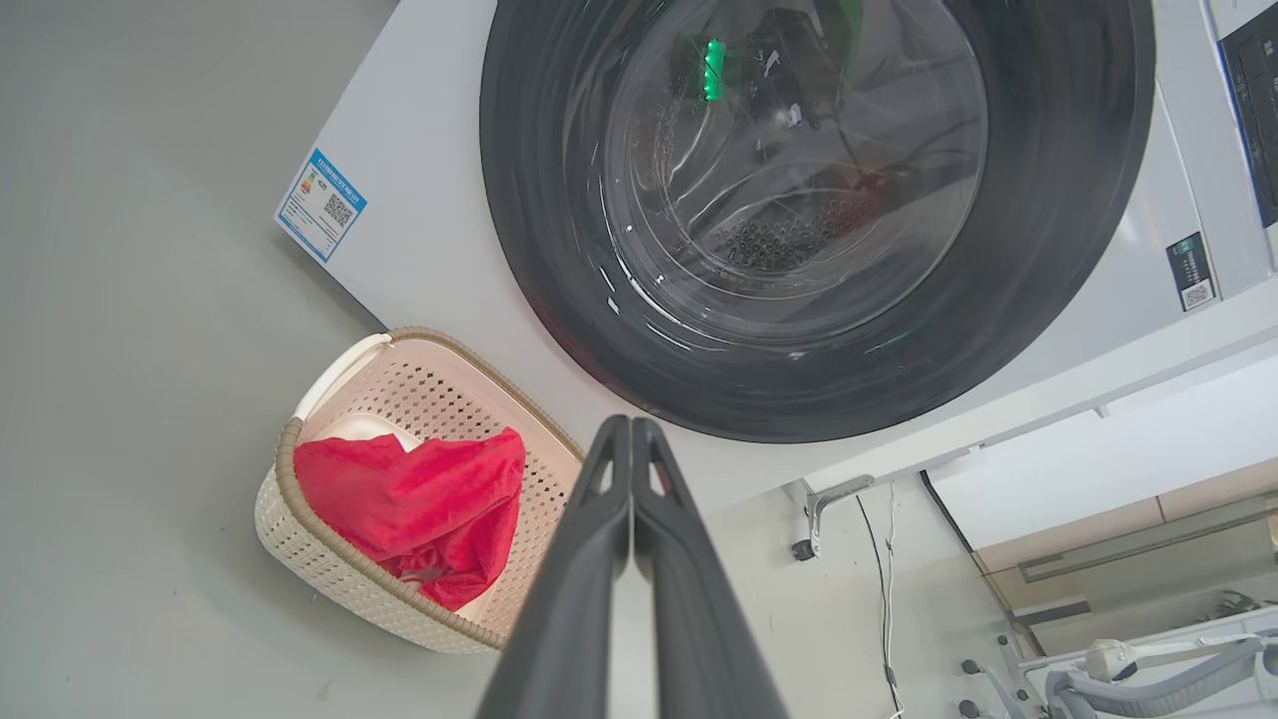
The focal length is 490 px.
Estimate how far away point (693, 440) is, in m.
0.532
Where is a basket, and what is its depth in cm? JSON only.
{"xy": [405, 387], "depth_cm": 47.4}
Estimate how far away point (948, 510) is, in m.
3.177
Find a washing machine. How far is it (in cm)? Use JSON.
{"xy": [841, 231], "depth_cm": 41.4}
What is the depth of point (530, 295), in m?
0.444
